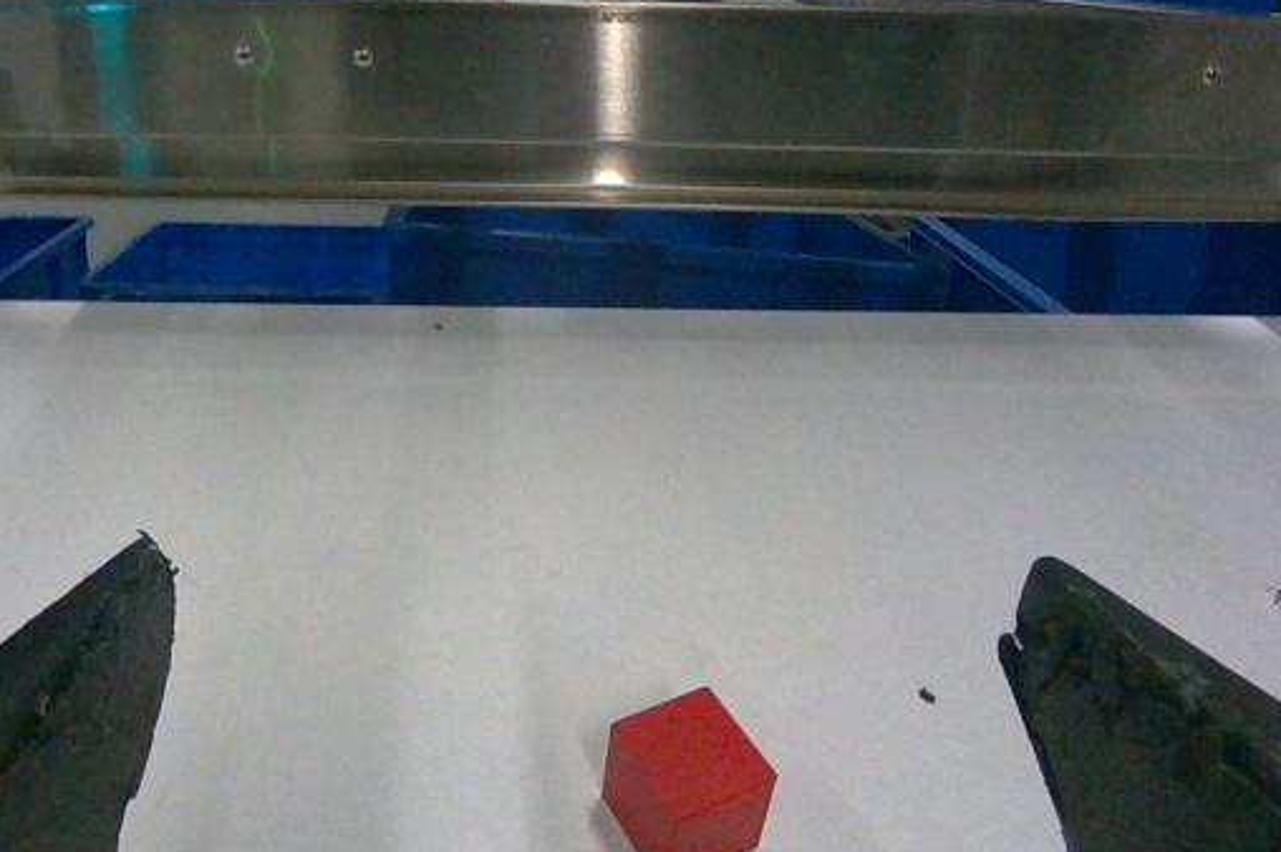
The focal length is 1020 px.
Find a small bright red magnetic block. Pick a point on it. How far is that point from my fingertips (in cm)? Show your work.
Where the fingertips would meet: at (593, 589), depth ≈ 10.1 cm
Small bright red magnetic block: at (689, 785), depth ≈ 27.6 cm
Ahead = object depth - fingertip depth = 27.6 - 10.1 = 17.5 cm
Right of the fingertips ≈ 4.2 cm
Down from the fingertips ≈ 9.3 cm
Straight-line distance = √(ahead² + right² + down²) = √(17.5² + 4.2² + 9.3²) = 20.3 cm
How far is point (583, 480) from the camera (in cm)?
45.0
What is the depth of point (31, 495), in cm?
43.3
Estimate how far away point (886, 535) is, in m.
0.425
